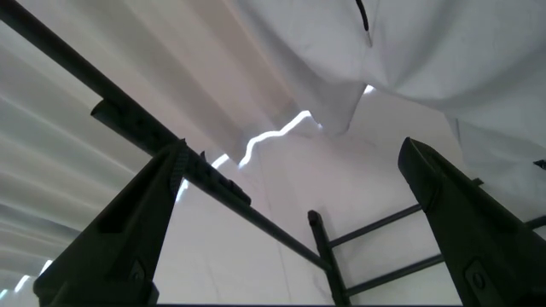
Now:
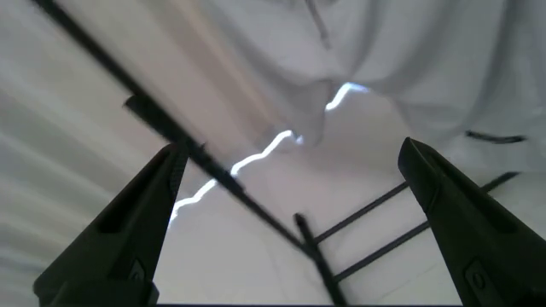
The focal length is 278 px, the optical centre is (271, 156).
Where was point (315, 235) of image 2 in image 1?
[329, 239]
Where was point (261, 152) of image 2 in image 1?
[279, 129]
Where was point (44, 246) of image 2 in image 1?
[61, 208]
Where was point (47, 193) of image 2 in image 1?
[59, 160]
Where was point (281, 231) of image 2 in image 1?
[289, 247]
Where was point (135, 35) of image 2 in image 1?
out of view
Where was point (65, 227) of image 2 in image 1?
[79, 192]
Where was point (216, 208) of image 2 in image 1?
hidden
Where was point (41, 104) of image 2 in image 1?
[44, 69]
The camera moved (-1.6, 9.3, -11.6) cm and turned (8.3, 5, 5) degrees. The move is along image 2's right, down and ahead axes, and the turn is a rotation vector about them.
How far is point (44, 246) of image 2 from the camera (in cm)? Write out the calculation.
Match in image 1: (61, 208)
Lens distortion: small
Corrected for the turn = (61, 208) rotated by (-8.3, -5, -5) degrees = (17, 279)
Shift in y = 279 − 246 = 33 px
Pixels from centre = 279 − 156 = 123 px
Depth = (focal length × move down − pixels from centre × move ahead) ÷ shift = (278 × 9.3 − 123 × (-11.6)) ÷ 33 = (2585.4 − (-1426.8)) ÷ 33 = 4012.2 ÷ 33 = 121.6 cm
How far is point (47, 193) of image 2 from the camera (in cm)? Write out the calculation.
Match in image 1: (59, 160)
Lens distortion: small
Corrected for the turn = (59, 160) rotated by (-8.3, -5, -5) degrees = (16, 224)
Shift in x = 16 − 47 = -31 px
Pixels from centre = 16 − 271 = -255 px
Depth = (focal length × move right − pixels from centre × move ahead) ÷ shift = (278 × (-1.6) − (-255) × (-11.6)) ÷ (-31) = (-444.8 − 2958) ÷ (-31) = -3402.8 ÷ (-31) = 109.8 cm
